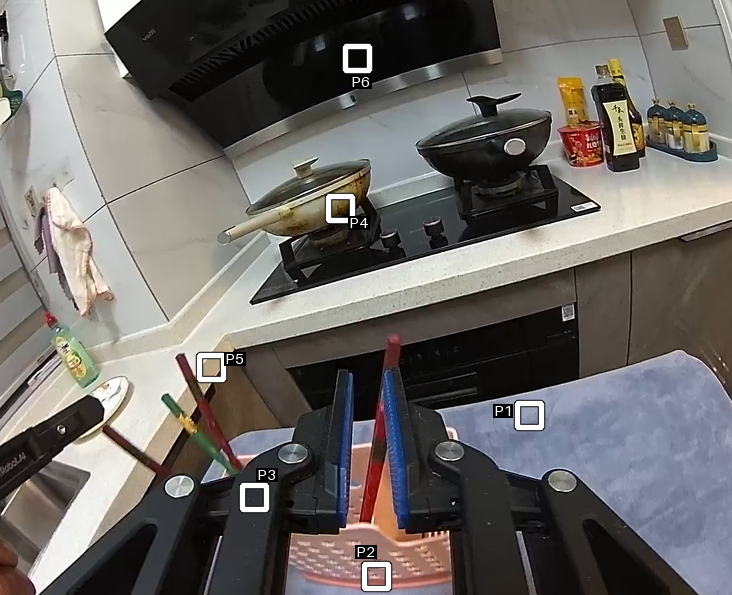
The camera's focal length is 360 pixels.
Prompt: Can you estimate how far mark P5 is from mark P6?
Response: 32.5 inches

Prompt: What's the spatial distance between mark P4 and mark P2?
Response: 26.9 inches

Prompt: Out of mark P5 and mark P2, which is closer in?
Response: mark P2

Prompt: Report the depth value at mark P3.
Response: 2.5 inches

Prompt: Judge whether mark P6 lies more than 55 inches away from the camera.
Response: no

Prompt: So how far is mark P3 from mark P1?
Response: 14.6 inches

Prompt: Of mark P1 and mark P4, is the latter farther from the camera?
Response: yes

